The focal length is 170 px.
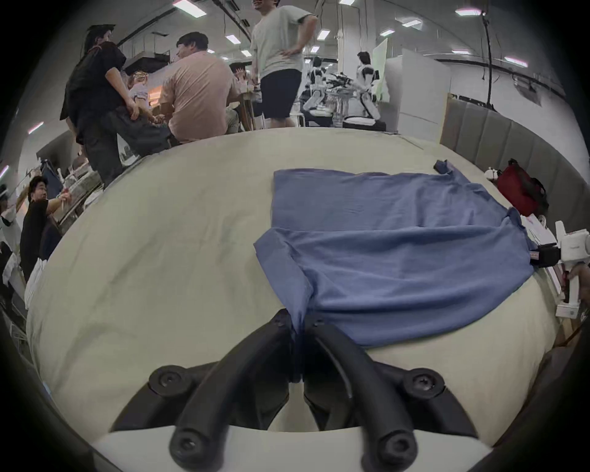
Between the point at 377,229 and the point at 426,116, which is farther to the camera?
the point at 426,116

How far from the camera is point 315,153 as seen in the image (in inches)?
17.22

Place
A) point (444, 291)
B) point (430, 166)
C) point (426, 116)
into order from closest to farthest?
point (444, 291) → point (430, 166) → point (426, 116)

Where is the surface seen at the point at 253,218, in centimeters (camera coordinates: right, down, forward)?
(-5.8, -2.5, 23.8)

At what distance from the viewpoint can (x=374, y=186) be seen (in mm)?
294

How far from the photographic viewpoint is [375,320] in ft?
0.416

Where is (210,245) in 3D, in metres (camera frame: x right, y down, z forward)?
(-0.105, 0.012, 0.201)

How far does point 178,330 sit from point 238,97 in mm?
1883

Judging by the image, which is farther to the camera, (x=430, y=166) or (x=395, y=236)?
(x=430, y=166)

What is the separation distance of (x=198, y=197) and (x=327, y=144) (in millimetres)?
427

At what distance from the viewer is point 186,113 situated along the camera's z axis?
856 millimetres

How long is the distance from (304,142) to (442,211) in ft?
1.499

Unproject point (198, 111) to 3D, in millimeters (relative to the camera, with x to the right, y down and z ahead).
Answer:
(-670, -865, 887)

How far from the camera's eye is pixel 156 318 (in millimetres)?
128

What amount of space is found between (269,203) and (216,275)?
0.136 meters

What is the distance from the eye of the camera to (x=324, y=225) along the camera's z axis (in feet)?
0.723

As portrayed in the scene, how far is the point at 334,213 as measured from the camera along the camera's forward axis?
23.7 centimetres

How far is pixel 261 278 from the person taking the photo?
16.7 cm

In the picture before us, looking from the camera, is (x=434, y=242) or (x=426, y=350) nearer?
(x=426, y=350)

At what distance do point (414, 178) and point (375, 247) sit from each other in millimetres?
272

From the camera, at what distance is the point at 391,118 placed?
239.6cm

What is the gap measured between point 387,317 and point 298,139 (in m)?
0.608

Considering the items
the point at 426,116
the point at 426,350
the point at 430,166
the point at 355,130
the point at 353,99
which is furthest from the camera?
the point at 353,99
